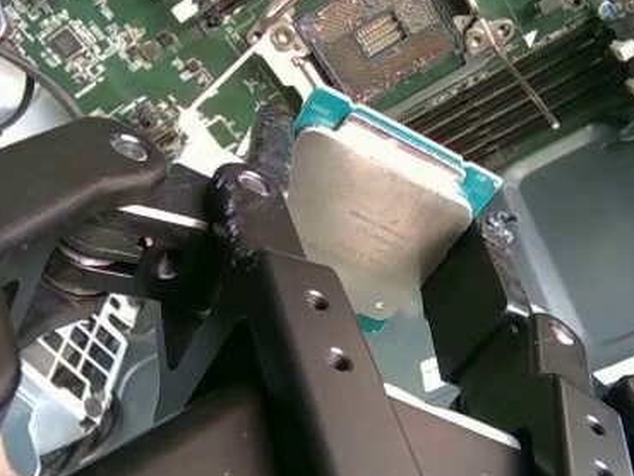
<question>Can you tell how far the cpu at (x=381, y=211) is from the camera, in cm?</question>
<answer>About 14.1 cm from the camera.</answer>
<question>Which one is more distant from the lens: the spot at (x=540, y=432) or the thin lever at (x=535, y=96)?</question>
<answer>The thin lever at (x=535, y=96), it's more distant.</answer>
<question>I'd like the distance from the camera to the spot at (x=444, y=310). Answer in cm.</question>
<answer>About 14.3 cm from the camera.</answer>
<question>From the camera, how far is the spot at (x=115, y=425), in cm?</question>
<answer>Looks like 37.0 cm.</answer>
<question>Please tell me the depth of the spot at (x=556, y=53) as seen from the camera. Answer in cm.</question>
<answer>Estimated at 30.2 cm.</answer>
<question>In this image, which is closer: the spot at (x=184, y=11) or the spot at (x=372, y=425)?</question>
<answer>The spot at (x=372, y=425) is closest.</answer>
<question>What's the depth of the spot at (x=107, y=81) in this frame, in cm?</question>
<answer>Maybe 31.5 cm.</answer>
